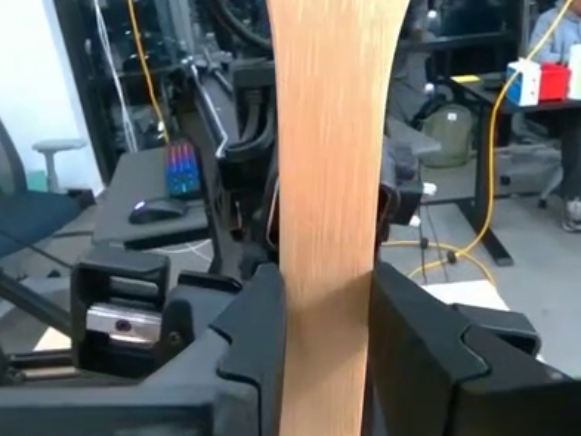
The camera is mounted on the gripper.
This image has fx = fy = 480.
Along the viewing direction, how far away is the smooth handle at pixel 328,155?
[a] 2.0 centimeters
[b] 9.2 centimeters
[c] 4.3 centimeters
b
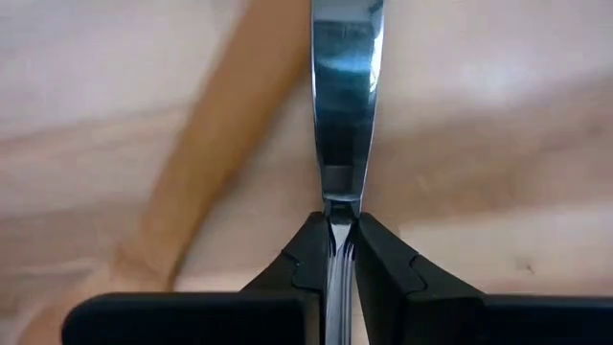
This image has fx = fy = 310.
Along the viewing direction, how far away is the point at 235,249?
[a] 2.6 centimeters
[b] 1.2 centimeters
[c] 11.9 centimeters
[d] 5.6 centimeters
c
